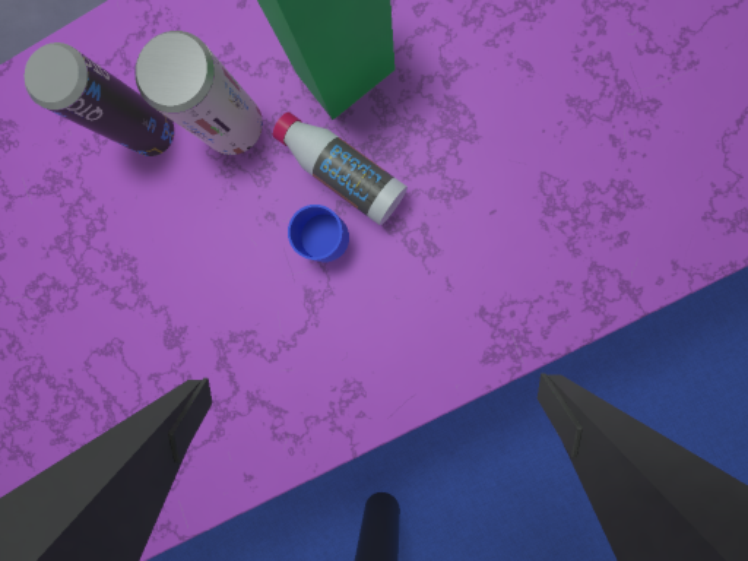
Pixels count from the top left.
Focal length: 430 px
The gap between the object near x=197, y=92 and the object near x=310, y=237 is 97 millimetres.
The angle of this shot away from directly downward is 5°.
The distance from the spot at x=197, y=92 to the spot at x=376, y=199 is 170 millimetres.
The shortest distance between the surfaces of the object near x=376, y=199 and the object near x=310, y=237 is 17 millimetres.
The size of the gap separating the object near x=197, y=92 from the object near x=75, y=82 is 31 millimetres.
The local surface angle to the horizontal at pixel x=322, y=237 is 0°.
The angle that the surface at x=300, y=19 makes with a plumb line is 0°.
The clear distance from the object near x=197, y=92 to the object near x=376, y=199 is 23 millimetres.
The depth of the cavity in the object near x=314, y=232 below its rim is 43 millimetres.
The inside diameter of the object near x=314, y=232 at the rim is 47 millimetres.
